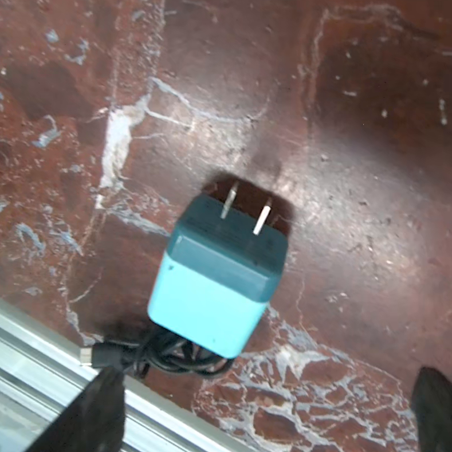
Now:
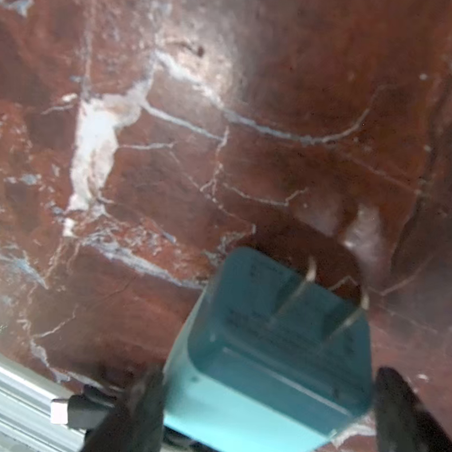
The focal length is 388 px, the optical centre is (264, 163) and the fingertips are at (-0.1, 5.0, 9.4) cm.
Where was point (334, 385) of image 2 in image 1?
[254, 259]
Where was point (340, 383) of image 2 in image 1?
[258, 258]
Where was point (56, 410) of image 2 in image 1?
[85, 355]
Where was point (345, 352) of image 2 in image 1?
[266, 247]
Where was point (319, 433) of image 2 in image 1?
[251, 299]
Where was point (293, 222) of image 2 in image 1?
[237, 177]
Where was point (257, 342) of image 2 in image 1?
[206, 235]
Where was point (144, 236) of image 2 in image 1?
[148, 202]
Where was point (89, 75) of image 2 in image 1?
[115, 95]
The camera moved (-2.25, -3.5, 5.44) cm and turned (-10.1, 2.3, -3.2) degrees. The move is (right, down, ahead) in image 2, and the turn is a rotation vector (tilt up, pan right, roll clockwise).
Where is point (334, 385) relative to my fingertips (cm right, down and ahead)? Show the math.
Same point in image 1: (254, 259)
Lens distortion: small
Without the rotation = (254, 259) rotated by (10.1, -2.3, 3.2) degrees = (236, 188)
Shift in y = 188 − 385 = -197 px
Pixels from centre = 188 − 163 = 25 px
Depth = (focal length × move down − pixels from centre × move ahead) ÷ shift = (388 × (-3.5) − 25 × 5.44) ÷ (-197) = (-1358 − 136) ÷ (-197) = -1494 ÷ (-197) = 7.6 cm
Right of the camera ≈ 1.4 cm
Down from the camera ≈ 4.1 cm
From the fingertips = (right, down, depth) − fingertips = (1.4, 4.1, 7.6) − (-0.1, 5.0, 9.4) = (1.5, -0.9, -1.8) cm
Is that point where the fingertips would close? maybe
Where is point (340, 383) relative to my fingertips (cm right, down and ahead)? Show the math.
Same point in image 1: (258, 258)
Lens distortion: small
Without the rotation = (258, 258) rotated by (10.1, -2.3, 3.2) degrees = (239, 187)
Shift in y = 187 − 383 = -196 px
Pixels from centre = 187 − 163 = 24 px
Depth = (focal length × move down − pixels from centre × move ahead) ÷ shift = (388 × (-3.5) − 24 × 5.44) ÷ (-196) = (-1358 − 130.56) ÷ (-196) = -1488.56 ÷ (-196) = 7.6 cm
Right of the camera ≈ 1.5 cm
Down from the camera ≈ 4.0 cm
From the fingertips = (right, down, depth) − fingertips = (1.5, 4.0, 7.6) − (-0.1, 5.0, 9.4) = (1.6, -1.0, -1.8) cm
Is that point where the fingertips would close? maybe
